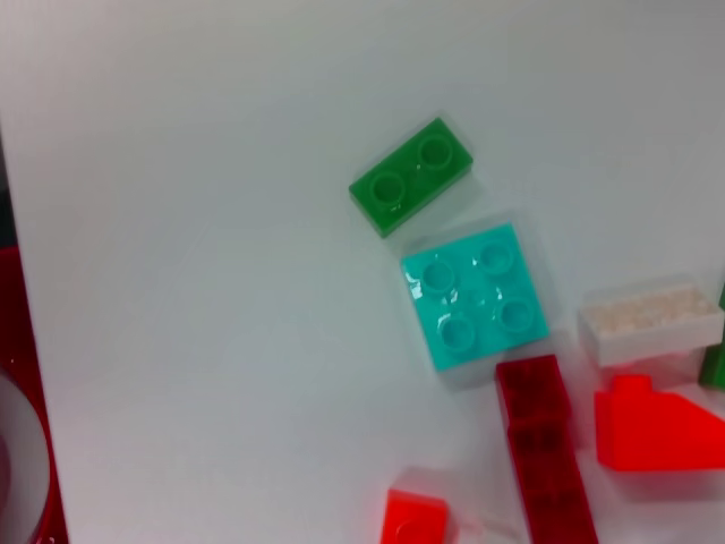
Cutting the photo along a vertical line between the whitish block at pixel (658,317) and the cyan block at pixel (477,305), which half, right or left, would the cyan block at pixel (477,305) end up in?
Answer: left
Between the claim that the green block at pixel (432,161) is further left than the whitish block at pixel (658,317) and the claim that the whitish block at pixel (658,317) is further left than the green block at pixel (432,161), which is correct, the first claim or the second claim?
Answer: the first claim
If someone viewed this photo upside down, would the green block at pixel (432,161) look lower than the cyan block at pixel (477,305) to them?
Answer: yes
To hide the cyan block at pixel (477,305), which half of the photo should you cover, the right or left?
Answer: right
